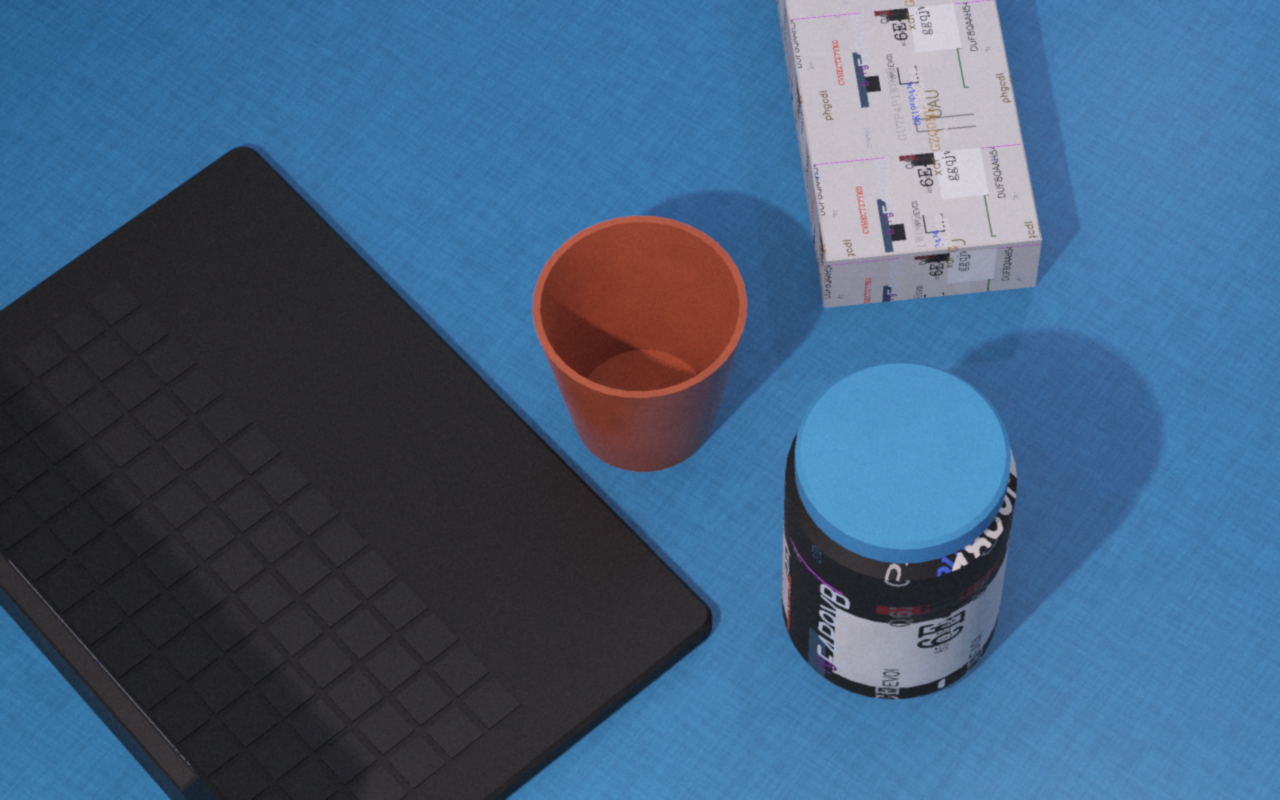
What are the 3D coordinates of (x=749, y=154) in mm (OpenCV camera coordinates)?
(47, -106, 1520)

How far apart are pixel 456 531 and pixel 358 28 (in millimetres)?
265

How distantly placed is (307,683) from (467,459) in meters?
0.117

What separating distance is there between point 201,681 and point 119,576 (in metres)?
0.060

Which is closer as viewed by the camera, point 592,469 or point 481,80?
point 592,469

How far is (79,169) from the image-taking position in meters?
1.524

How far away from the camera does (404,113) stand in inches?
60.42

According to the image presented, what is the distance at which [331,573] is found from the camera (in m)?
1.408

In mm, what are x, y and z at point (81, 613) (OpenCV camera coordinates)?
(-222, 85, 1400)

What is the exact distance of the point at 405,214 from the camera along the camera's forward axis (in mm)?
1508

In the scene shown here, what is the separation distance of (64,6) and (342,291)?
0.680 ft

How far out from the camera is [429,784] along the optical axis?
136.0 centimetres

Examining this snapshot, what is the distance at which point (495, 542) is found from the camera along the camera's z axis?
1.413 meters

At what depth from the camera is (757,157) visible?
1519mm

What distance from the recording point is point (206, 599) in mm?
1402
